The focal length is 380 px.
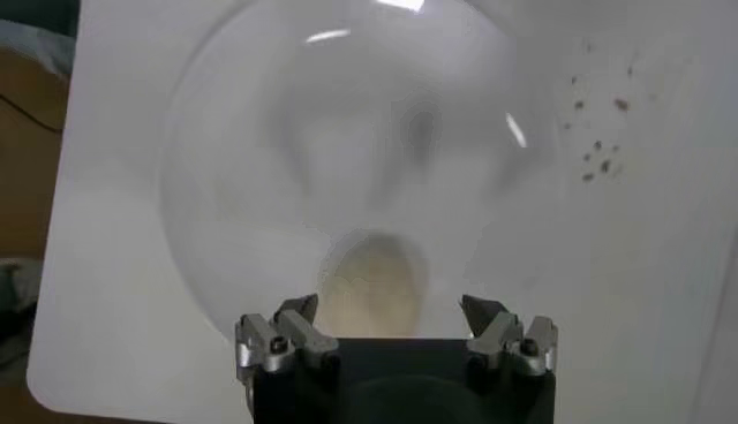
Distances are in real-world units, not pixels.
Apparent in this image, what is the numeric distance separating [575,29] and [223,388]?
0.434 metres

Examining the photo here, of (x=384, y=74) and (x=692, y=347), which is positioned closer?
(x=384, y=74)

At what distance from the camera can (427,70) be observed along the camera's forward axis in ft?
1.000

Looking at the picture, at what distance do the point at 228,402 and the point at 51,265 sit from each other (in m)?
0.179

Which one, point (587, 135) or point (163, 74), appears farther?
point (587, 135)

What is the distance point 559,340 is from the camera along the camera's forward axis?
355 mm

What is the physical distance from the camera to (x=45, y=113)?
2.913 feet

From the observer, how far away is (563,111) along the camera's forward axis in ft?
1.088

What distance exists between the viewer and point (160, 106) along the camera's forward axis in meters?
0.293

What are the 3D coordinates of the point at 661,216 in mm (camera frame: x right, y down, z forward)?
(272, 2, 353)

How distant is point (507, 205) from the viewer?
1.086 ft

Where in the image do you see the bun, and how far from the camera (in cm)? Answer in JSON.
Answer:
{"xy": [370, 285], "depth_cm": 32.1}

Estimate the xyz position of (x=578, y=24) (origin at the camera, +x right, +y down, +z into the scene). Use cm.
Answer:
(17.8, -16.4, 32.6)

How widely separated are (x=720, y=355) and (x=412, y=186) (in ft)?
1.154

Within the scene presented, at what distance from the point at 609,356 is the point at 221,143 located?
1.315 feet

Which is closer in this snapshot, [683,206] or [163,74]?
[163,74]

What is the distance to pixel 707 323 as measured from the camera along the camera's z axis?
0.370 m

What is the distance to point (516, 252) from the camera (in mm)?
337
